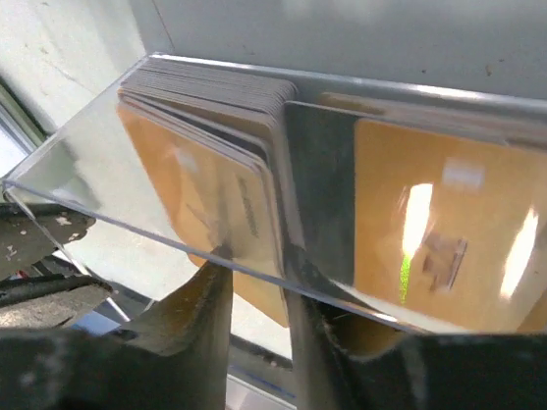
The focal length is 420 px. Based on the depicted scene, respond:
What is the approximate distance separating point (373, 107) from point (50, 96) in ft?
0.510

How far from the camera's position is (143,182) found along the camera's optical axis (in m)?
0.122

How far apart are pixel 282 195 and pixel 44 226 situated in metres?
0.081

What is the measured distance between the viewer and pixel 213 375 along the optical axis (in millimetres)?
95

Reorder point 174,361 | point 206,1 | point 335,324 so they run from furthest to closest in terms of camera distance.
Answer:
point 206,1, point 335,324, point 174,361

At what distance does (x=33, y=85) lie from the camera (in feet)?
0.622

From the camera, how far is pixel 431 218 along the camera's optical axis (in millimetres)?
101

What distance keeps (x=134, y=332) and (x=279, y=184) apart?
52mm

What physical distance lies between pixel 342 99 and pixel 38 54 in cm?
13.3

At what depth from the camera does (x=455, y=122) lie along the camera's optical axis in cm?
9.6

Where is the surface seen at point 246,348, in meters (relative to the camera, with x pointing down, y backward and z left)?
(0.122, -0.358, 0.023)

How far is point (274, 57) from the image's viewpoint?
11.7 centimetres

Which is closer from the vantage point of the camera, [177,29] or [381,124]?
[381,124]

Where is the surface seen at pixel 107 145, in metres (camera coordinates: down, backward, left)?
(-0.018, -0.129, 0.051)

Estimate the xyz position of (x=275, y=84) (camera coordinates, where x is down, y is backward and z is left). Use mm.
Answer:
(-33, -116, 0)

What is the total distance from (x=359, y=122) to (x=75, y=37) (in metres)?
0.111

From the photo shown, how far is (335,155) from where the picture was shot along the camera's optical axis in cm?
10.6

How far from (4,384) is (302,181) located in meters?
0.085

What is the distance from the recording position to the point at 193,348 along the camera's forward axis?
6.8 centimetres

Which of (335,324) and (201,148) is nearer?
(335,324)

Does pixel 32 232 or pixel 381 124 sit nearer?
pixel 381 124

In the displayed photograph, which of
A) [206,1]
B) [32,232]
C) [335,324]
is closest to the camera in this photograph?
[335,324]

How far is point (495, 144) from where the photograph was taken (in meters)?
0.091
